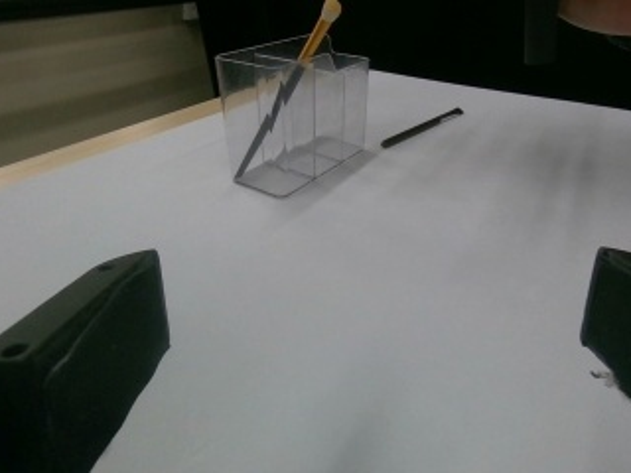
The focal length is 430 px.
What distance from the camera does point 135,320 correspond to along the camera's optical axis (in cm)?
8.1

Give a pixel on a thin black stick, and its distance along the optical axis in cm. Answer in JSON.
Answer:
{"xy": [420, 127], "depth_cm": 45.6}

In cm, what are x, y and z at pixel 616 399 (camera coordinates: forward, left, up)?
(18.6, -13.6, -7.3)

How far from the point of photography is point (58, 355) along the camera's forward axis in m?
0.06

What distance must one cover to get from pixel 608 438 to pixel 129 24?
1.70m

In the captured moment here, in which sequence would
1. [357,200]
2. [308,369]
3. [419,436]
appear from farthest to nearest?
[357,200], [308,369], [419,436]

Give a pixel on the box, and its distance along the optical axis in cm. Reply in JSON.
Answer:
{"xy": [294, 119], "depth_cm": 31.9}

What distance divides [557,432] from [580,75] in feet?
2.49

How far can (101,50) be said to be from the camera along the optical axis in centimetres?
143.0

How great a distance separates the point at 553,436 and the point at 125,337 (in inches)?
6.94

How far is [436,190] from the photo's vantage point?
0.35 meters

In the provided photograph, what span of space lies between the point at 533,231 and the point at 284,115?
197 millimetres

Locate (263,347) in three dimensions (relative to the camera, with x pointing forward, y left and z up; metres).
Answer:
(0.218, 0.026, -0.056)

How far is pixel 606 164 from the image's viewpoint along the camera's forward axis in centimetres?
38.5

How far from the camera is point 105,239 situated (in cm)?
30.2

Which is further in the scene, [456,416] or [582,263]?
[582,263]

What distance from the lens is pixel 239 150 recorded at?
34.3 centimetres

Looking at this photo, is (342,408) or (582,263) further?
(582,263)

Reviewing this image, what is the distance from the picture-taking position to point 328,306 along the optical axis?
242 millimetres
